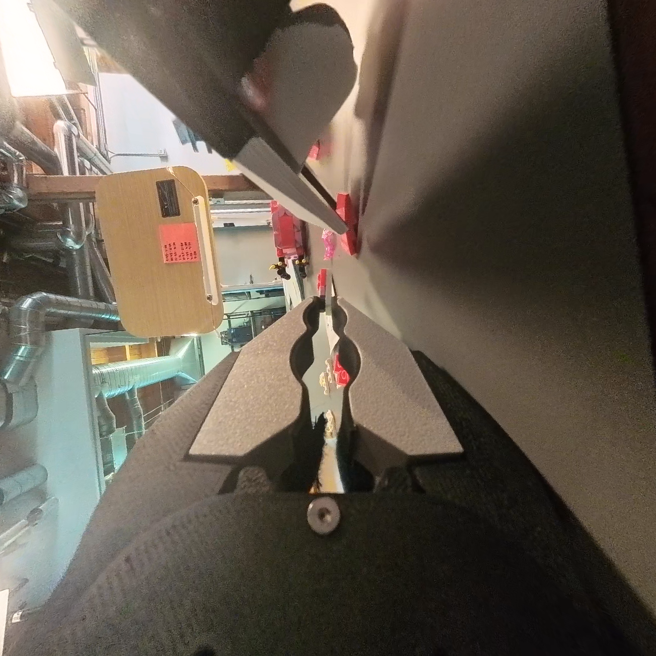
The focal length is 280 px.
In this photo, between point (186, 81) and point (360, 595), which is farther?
point (186, 81)

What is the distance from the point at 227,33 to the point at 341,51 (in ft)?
0.125

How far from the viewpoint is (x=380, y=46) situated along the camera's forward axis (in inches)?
4.31

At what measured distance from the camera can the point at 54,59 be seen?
28.60 inches

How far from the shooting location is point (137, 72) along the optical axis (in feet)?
0.259

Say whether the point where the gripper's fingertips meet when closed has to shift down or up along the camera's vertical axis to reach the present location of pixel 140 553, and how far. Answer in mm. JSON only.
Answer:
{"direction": "down", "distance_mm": 52}

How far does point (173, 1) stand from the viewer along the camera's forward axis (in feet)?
0.253

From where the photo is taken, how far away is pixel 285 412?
0.242 ft

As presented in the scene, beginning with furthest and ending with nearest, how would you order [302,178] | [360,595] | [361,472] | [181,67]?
[361,472] > [302,178] > [181,67] > [360,595]

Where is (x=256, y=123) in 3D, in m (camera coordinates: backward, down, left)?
(-0.100, -0.074, 0.026)

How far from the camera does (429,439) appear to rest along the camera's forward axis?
68 millimetres

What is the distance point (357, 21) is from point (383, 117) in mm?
57

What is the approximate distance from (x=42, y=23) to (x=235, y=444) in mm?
1215

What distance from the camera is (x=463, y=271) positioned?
3.09 inches

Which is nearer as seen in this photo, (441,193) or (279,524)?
(279,524)

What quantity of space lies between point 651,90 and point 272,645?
9.3cm

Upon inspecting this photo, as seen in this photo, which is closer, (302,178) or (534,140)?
(534,140)

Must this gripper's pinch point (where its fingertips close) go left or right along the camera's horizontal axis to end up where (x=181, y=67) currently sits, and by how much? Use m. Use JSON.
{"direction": "left", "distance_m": 0.044}

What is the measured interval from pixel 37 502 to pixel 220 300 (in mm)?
3320

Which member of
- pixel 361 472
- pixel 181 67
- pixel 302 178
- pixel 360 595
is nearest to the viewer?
pixel 360 595

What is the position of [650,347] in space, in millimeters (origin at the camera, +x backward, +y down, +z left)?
(-42, 3, -49)

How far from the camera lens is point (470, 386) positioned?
8.1 cm

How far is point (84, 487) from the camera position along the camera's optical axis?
8.274 ft

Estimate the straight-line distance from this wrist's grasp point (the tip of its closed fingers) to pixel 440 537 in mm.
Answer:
118

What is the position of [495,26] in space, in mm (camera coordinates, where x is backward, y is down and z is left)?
(-61, -66, -37)

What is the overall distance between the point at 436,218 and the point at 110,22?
0.337 feet

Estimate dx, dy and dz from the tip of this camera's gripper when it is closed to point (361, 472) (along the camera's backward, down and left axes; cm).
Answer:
(-1.4, 10.2, -2.0)
